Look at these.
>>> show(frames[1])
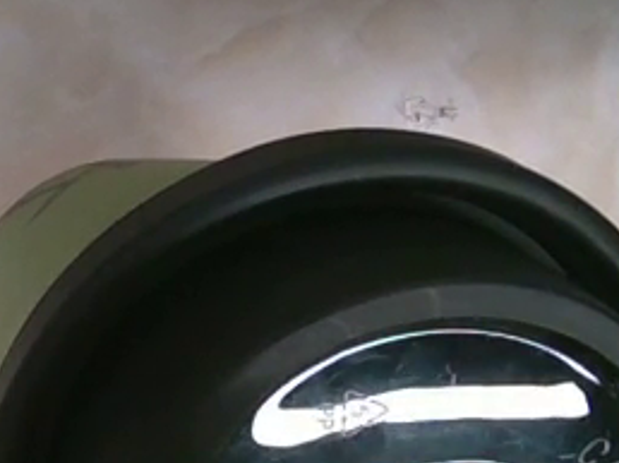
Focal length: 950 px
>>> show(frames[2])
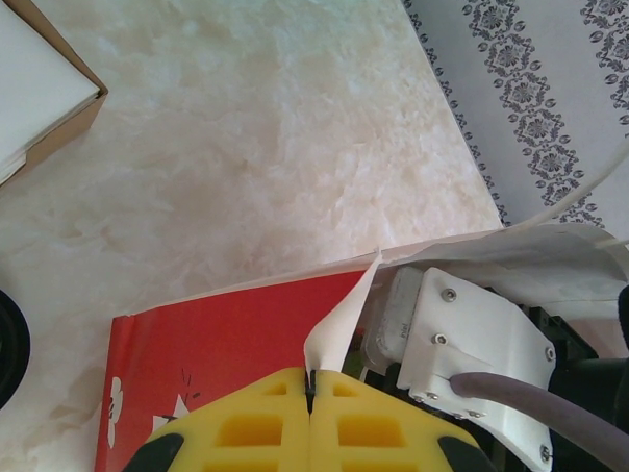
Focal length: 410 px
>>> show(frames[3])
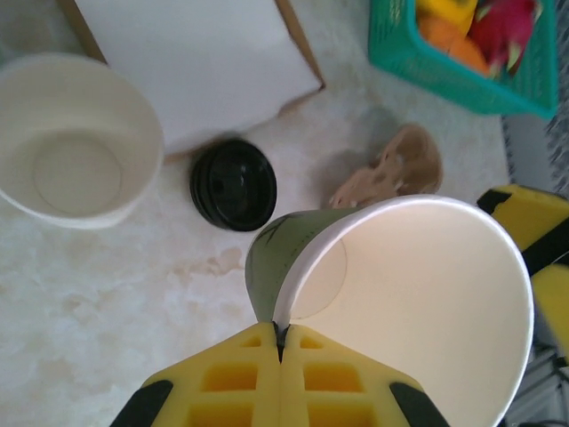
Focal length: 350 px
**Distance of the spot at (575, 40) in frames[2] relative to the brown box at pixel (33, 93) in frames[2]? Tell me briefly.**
approx 0.634 meters

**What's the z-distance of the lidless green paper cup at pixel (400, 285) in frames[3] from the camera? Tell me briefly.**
Around 0.160 meters.

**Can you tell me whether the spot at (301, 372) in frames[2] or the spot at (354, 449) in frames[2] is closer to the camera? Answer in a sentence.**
The spot at (354, 449) in frames[2] is nearer the lens.

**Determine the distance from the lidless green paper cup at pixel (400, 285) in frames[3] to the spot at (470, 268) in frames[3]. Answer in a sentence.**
It's about 0.039 meters.

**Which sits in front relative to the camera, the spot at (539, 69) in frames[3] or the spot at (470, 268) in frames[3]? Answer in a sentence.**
The spot at (470, 268) in frames[3] is in front.

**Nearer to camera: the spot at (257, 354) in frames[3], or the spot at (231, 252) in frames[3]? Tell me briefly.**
The spot at (257, 354) in frames[3], I think.

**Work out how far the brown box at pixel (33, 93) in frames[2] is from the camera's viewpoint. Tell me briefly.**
Looks like 0.236 meters.

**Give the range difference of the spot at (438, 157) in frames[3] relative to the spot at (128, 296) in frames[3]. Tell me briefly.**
0.162 meters more distance.

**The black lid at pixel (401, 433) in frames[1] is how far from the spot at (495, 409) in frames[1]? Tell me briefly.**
Approximately 0.010 meters.

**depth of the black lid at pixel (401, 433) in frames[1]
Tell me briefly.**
Approximately 0.093 meters.

